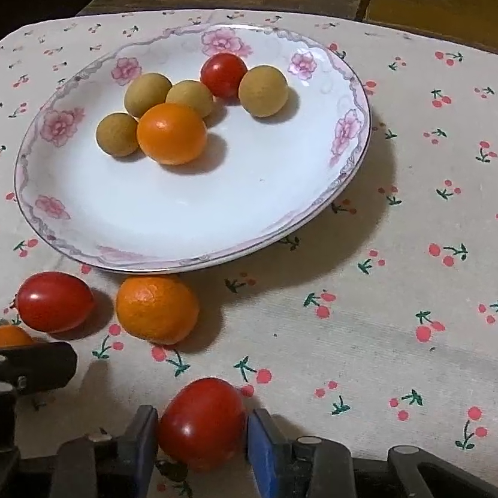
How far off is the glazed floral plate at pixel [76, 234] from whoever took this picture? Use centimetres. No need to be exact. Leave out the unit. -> 20
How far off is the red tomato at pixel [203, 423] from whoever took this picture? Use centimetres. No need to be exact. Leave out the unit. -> 14
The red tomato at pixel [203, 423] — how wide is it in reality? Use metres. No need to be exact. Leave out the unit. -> 0.03
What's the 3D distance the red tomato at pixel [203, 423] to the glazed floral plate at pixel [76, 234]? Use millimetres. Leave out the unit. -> 115
